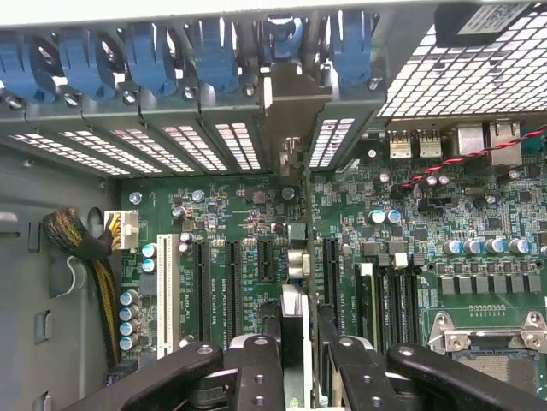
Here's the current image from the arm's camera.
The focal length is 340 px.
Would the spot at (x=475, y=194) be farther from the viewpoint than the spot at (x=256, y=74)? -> Yes.
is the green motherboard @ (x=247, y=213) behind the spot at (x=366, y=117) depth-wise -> Yes.
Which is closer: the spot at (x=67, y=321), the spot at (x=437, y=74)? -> The spot at (x=437, y=74).
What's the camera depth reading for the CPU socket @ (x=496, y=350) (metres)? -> 0.202 metres.
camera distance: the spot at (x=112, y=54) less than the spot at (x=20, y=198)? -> Yes.
